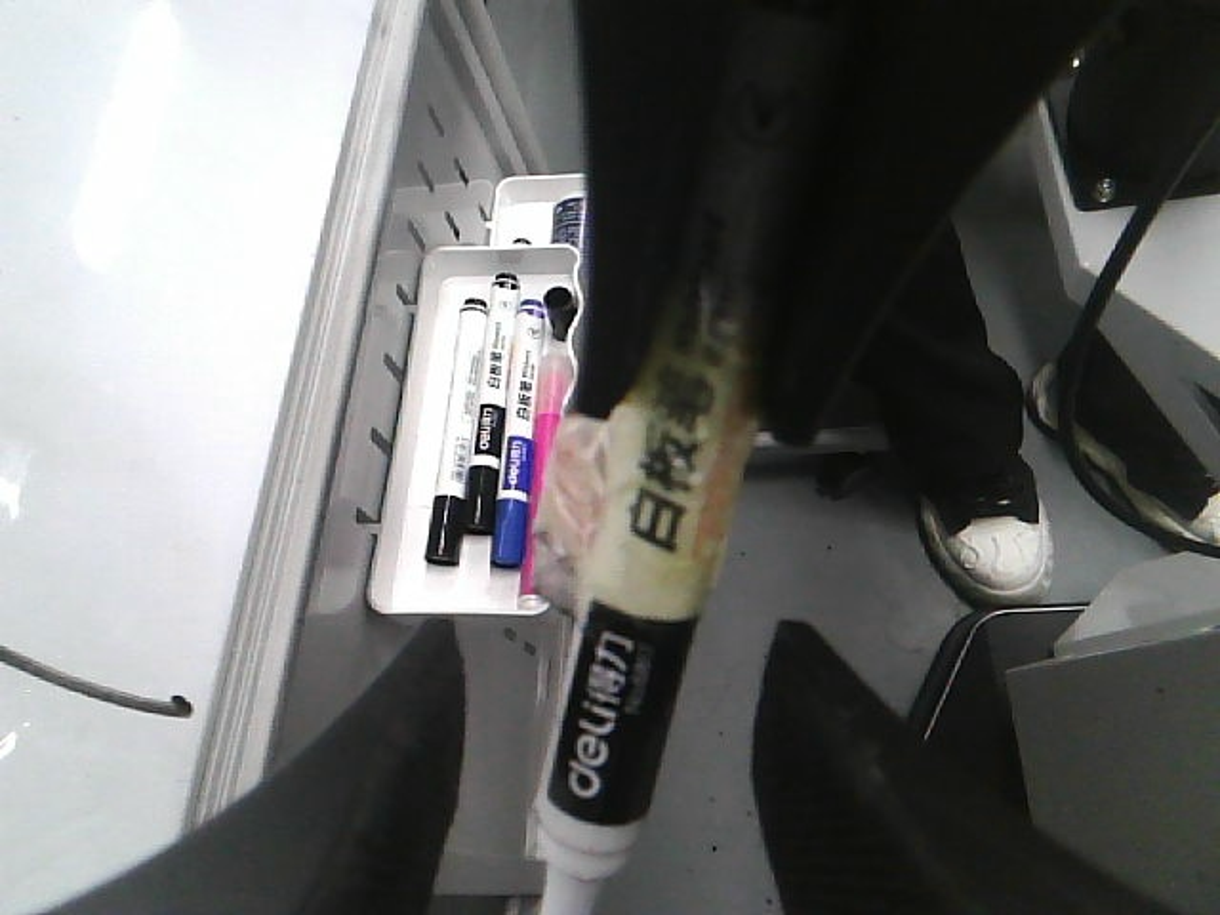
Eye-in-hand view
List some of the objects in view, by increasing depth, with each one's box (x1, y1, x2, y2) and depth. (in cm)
1. white plastic tray: [368, 246, 578, 614]; 42.6 cm
2. pink marker: [518, 286, 578, 597]; 47.0 cm
3. white plastic tray: [490, 173, 585, 246]; 63.2 cm
4. black and white shoe: [919, 459, 1052, 606]; 100.4 cm

